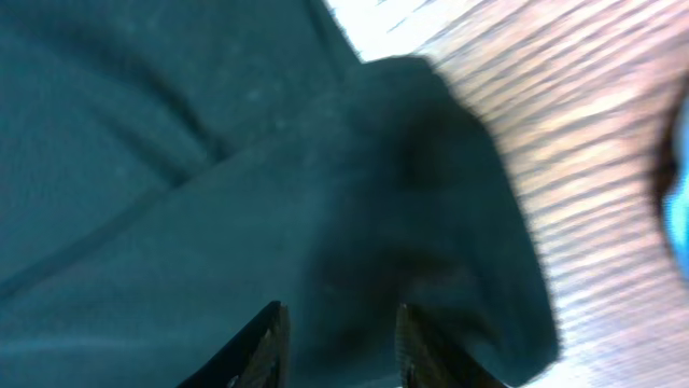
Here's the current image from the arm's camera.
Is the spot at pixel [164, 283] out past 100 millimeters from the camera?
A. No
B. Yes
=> B. Yes
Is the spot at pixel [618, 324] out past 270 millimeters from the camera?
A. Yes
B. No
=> B. No
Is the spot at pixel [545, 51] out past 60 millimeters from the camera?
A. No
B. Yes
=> B. Yes
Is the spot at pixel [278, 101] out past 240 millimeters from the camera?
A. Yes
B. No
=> B. No
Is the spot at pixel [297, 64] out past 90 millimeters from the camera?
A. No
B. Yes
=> B. Yes
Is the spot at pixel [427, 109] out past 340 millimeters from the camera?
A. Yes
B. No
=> B. No
